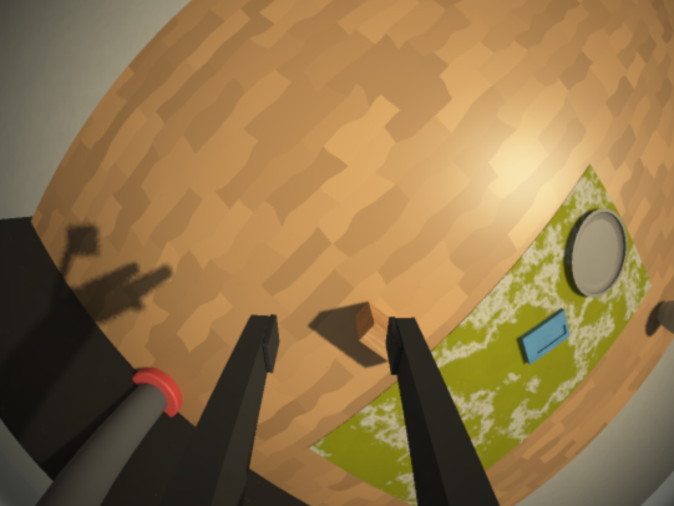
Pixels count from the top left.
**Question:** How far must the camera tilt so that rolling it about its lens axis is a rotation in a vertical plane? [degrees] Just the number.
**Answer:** 80

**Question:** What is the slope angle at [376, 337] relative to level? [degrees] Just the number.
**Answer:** 1

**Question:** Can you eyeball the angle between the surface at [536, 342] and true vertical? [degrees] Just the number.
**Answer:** 84

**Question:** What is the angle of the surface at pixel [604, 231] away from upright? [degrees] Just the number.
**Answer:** 90

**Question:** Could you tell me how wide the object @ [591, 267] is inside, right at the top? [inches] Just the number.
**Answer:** 5

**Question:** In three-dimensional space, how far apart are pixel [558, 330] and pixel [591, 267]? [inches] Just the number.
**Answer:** 4

